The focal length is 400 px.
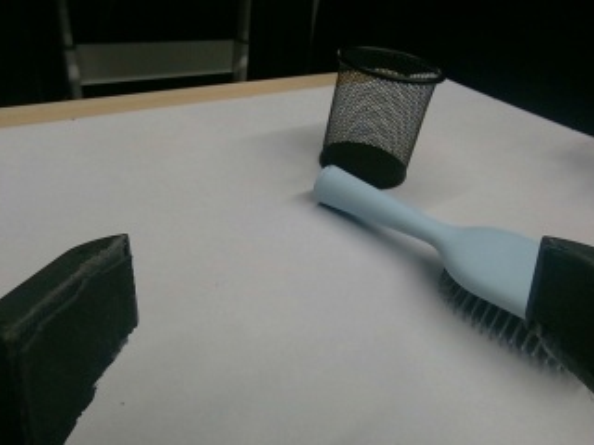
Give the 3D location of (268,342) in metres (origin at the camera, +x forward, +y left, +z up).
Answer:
(0.208, 0.015, -0.062)

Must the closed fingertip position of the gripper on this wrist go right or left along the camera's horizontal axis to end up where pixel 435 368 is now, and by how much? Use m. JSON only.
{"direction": "right", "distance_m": 0.063}

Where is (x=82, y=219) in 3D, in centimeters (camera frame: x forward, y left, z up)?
(26.2, 14.1, 0.2)

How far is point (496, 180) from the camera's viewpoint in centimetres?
41.2

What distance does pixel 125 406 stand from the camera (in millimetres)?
170

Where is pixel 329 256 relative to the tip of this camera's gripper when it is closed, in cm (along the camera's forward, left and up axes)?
(16.0, -1.2, -1.7)

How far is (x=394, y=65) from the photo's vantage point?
1.150 feet

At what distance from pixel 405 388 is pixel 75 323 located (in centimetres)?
17.5

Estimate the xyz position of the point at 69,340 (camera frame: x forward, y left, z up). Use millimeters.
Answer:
(64, 37, -19)

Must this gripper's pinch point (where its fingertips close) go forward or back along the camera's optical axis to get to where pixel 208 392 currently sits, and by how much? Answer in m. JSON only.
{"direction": "forward", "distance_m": 0.069}

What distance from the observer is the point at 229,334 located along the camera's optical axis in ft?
0.684

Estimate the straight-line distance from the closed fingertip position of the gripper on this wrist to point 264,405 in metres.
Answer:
0.105

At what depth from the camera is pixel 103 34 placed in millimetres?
1511

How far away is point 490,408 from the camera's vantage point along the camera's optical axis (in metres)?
0.198

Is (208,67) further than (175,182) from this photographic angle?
Yes

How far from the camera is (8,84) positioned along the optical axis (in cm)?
127.2

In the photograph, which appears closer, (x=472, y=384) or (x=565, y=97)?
(x=472, y=384)

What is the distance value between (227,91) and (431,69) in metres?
0.306

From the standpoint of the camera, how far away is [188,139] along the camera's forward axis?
376 mm

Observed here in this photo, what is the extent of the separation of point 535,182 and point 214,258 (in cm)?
35.2

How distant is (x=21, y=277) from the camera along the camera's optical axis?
215 mm

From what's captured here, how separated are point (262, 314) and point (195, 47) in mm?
1829

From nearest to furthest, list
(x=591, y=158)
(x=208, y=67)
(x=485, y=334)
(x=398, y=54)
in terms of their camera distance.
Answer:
1. (x=485, y=334)
2. (x=398, y=54)
3. (x=591, y=158)
4. (x=208, y=67)

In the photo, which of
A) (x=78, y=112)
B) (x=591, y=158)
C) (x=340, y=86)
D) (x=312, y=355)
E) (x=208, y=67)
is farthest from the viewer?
(x=208, y=67)

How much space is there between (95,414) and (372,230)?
0.691ft

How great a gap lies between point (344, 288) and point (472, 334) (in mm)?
79

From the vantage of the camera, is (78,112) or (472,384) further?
(78,112)
